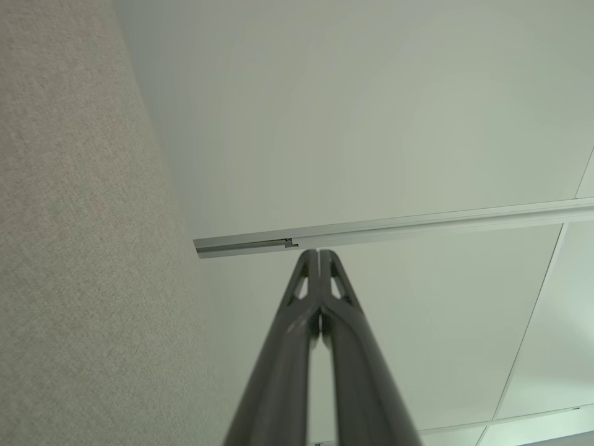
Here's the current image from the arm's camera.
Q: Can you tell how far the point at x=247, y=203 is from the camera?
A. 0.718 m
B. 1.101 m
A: A
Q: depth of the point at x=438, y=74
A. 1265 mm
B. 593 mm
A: B
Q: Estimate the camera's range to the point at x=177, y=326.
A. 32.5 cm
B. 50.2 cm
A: A
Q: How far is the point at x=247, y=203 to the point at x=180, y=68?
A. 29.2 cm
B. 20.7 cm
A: A
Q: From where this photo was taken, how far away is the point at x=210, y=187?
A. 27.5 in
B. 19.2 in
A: A
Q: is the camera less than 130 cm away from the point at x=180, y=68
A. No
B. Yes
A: B
